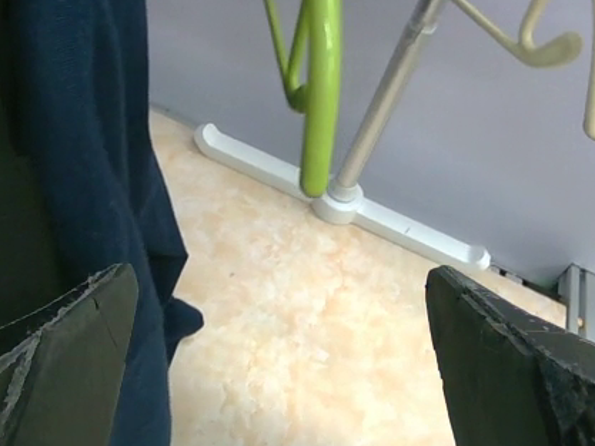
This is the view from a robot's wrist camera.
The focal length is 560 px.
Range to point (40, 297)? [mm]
Approximately 168mm.

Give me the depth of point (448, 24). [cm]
53.1cm.

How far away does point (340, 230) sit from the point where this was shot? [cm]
It's 65.2cm away.

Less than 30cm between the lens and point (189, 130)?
no

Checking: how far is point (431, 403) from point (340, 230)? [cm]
About 21.4cm apart.

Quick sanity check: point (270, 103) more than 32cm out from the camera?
yes

